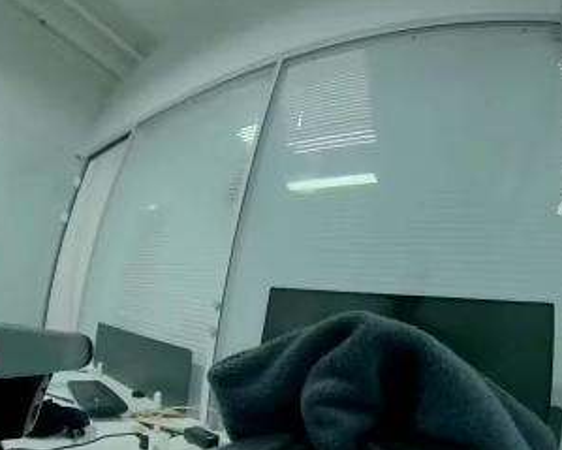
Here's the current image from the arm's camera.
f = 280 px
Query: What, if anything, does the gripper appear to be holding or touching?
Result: A bunched, dark bluish-grey fuzzy cloth appears to be held at the bottom of the view.
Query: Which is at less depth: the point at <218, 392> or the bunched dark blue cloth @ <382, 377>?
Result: Looks like the bunched dark blue cloth @ <382, 377>.
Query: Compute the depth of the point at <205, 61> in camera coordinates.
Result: About 190.4cm.
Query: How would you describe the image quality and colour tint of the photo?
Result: Slightly soft, with a cool green tint
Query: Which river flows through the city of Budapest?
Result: The Danube flows through Budapest.
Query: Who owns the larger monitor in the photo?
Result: The photo can't tell us who owns the monitor.
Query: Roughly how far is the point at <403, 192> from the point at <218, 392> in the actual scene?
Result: 82.3cm or so.
